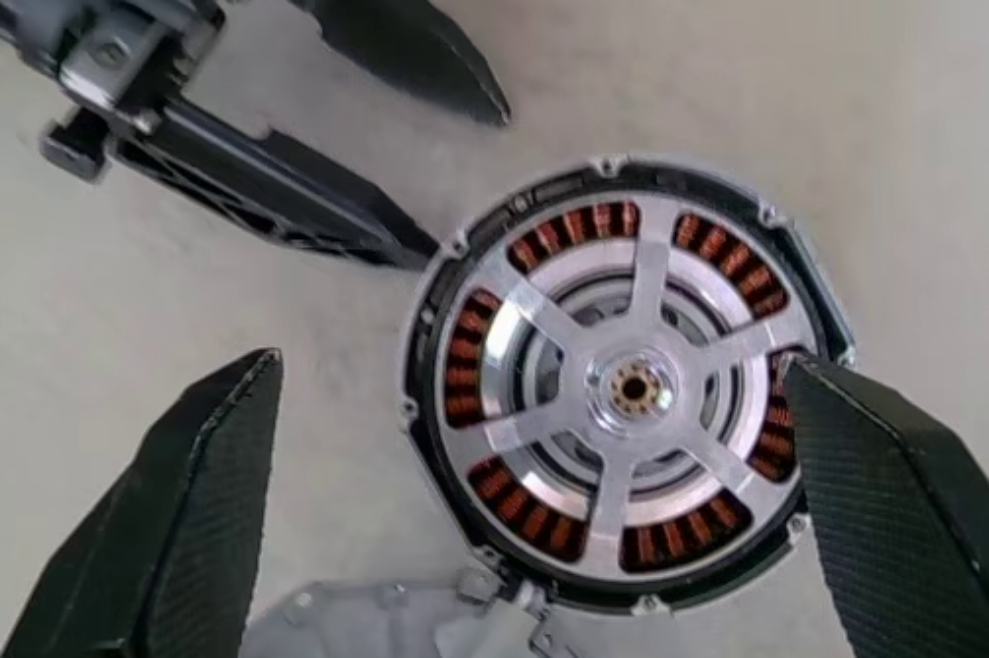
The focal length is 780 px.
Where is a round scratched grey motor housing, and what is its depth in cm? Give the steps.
Location: (602, 330)
Edges: (553, 595), (682, 166)
Size in pixels = √((682 − 553)² + (595 − 166)²) = 448 px
Real size ≈ 8.0 cm
Distance from the camera = focal length × real size ÷ size in pixels = 780 × 8.0 ÷ 448 = 13.9 cm
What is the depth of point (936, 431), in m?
0.078
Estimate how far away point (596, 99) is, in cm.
21.6
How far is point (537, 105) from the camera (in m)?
0.216
